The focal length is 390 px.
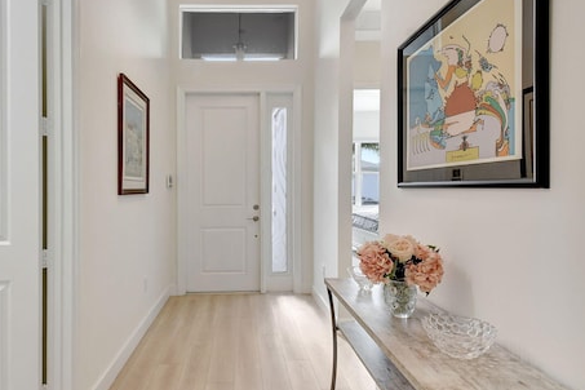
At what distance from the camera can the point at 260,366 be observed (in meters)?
2.58

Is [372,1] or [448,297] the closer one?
[448,297]

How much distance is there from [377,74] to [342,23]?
209 centimetres

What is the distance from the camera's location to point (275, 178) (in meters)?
4.44

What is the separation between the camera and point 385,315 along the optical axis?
4.94 ft

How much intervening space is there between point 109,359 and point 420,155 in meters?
2.06

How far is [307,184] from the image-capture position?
4359 millimetres

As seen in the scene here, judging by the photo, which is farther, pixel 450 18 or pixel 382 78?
pixel 382 78

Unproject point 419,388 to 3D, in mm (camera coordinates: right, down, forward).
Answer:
(302, 468, 984)

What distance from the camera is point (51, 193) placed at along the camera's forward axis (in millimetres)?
1719

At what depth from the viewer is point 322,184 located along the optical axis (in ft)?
12.8

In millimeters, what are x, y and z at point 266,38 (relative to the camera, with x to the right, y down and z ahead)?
(-309, -1788, 4488)

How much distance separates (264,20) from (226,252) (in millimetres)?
2670

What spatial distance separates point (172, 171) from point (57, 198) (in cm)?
247

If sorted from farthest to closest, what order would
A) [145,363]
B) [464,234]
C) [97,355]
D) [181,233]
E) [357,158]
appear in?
[357,158] → [181,233] → [145,363] → [97,355] → [464,234]

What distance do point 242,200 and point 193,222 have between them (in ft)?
1.97

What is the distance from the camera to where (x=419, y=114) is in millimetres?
1765

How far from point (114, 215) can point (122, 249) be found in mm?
279

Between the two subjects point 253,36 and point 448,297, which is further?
point 253,36

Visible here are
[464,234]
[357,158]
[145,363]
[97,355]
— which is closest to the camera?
[464,234]

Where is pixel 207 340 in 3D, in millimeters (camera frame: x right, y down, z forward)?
(-669, 1131, 2987)

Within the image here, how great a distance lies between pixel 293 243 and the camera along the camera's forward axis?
439 cm

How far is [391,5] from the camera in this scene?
2.13 metres
